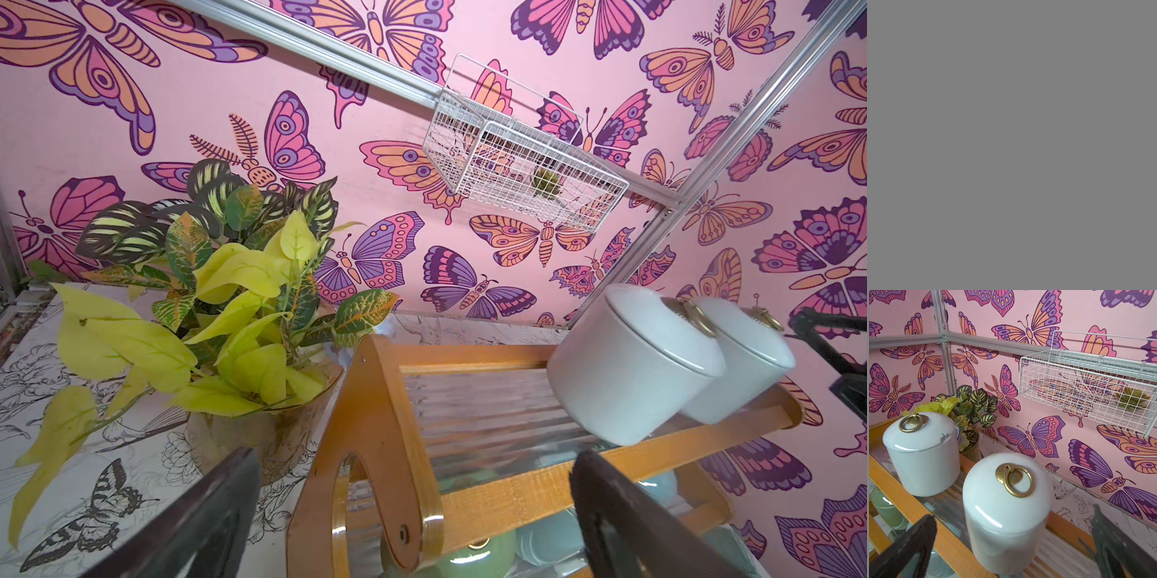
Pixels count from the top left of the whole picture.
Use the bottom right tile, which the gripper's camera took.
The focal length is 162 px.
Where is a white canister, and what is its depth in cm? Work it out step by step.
Location: (1005, 514)
Endpoints: (965, 519), (1050, 507)
Apparent size = sqrt((1050 - 965)^2 + (519 - 507)^2) = 86 px
Actual size: about 6.4 cm
Depth = focal length * actual size / apparent size = 162 * 6.4 / 86 = 12.1 cm
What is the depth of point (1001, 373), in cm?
63.6
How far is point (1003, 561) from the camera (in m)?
0.13
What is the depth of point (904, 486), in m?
0.20
